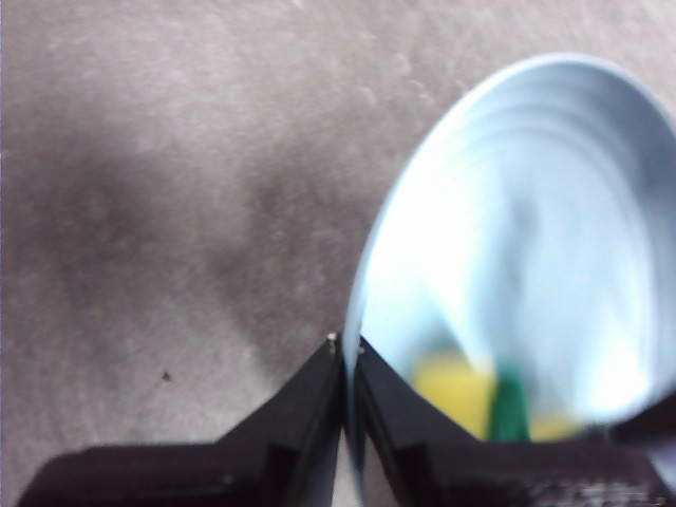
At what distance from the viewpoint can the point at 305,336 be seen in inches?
9.09

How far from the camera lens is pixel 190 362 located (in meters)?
0.21

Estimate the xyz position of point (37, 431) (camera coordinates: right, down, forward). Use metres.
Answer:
(-0.117, 0.067, 0.183)

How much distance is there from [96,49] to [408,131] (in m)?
0.17

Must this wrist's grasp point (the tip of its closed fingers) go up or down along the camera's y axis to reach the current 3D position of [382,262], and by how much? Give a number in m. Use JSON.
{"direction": "up", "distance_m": 0.024}

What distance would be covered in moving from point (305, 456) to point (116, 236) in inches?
6.66

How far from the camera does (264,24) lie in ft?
0.90

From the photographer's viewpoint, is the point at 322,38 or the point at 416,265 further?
the point at 322,38

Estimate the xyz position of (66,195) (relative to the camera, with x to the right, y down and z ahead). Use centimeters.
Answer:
(-12.1, -2.5, 20.9)

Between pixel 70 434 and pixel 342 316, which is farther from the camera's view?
pixel 342 316

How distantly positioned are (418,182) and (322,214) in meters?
0.11

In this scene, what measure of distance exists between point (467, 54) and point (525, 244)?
202 mm

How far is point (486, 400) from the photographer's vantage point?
0.533 ft

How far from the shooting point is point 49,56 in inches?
8.78

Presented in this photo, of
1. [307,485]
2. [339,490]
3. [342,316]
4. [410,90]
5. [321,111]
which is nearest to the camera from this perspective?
[307,485]

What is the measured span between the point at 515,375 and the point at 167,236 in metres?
0.16

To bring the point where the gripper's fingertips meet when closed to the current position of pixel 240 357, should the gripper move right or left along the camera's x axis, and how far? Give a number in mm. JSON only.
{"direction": "left", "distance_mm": 47}

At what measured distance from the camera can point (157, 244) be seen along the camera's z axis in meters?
0.22

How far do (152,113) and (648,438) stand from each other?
0.24m

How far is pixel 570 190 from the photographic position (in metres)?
0.18

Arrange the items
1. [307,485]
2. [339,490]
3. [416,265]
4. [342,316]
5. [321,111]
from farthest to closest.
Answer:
1. [321,111]
2. [342,316]
3. [339,490]
4. [416,265]
5. [307,485]

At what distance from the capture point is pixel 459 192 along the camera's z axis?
0.16 metres

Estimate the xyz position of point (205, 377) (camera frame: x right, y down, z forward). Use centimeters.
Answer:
(-6.1, 5.3, 20.7)

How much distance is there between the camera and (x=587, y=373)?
7.17 inches

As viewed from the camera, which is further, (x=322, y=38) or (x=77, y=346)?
(x=322, y=38)

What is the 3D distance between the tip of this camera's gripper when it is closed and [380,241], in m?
0.04

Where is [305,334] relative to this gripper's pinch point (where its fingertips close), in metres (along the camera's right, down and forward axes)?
(-0.019, 0.012, 0.099)
